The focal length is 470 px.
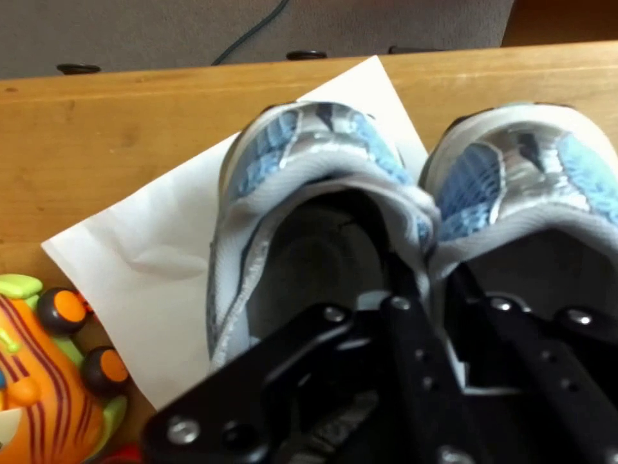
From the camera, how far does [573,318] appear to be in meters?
0.115

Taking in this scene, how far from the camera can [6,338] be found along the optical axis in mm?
258

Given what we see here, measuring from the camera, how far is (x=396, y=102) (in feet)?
0.820

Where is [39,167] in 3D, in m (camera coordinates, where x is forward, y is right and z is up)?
(0.288, -0.158, 0.038)

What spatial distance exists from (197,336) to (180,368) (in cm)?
2.4

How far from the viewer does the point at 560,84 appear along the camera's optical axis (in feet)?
0.785

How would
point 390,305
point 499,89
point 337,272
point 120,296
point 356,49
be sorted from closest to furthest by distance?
1. point 390,305
2. point 337,272
3. point 499,89
4. point 120,296
5. point 356,49

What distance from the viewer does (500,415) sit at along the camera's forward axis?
88 millimetres

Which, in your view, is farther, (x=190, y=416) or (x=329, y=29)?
(x=329, y=29)

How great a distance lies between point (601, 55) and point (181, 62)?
3.046ft

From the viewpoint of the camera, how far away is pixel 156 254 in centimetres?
28.3

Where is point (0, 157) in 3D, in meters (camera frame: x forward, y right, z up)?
(0.291, -0.182, 0.044)

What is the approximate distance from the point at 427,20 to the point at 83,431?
930mm

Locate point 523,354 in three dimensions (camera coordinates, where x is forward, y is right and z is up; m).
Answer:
(0.095, 0.044, -0.025)

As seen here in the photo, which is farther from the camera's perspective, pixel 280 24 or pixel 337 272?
pixel 280 24

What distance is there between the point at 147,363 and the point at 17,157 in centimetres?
14.4

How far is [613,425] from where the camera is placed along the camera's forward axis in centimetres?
7.3

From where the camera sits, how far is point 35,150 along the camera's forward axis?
0.941 feet

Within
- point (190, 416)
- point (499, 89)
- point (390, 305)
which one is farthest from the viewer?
point (499, 89)

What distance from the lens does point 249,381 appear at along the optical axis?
0.097 metres

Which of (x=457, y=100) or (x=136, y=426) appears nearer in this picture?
(x=457, y=100)

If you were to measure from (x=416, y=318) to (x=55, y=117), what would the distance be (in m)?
0.255

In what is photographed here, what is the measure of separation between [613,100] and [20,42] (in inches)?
46.84
